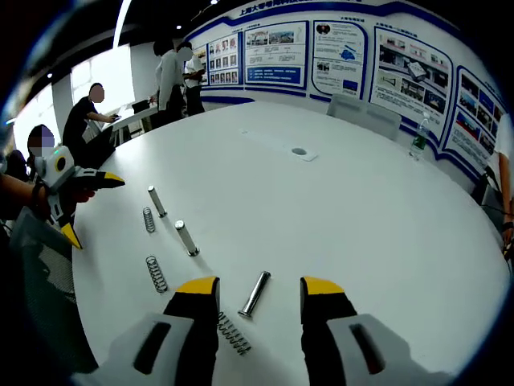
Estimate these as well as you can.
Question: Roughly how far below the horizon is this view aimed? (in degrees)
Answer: 40 degrees

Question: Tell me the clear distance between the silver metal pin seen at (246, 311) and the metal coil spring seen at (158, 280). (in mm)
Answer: 92mm

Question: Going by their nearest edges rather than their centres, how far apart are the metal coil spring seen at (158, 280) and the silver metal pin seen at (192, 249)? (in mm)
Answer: 45mm

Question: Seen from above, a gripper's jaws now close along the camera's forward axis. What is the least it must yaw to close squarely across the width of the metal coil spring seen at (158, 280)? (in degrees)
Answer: 52 degrees

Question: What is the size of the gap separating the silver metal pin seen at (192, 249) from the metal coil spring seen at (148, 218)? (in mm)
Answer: 82mm

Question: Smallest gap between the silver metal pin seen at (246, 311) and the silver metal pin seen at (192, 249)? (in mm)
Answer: 86mm

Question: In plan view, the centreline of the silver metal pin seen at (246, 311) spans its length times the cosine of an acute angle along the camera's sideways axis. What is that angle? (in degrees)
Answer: 67 degrees

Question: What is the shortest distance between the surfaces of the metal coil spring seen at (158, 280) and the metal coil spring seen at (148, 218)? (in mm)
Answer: 48mm

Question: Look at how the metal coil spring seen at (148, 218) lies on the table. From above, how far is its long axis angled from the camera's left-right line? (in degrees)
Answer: 55 degrees

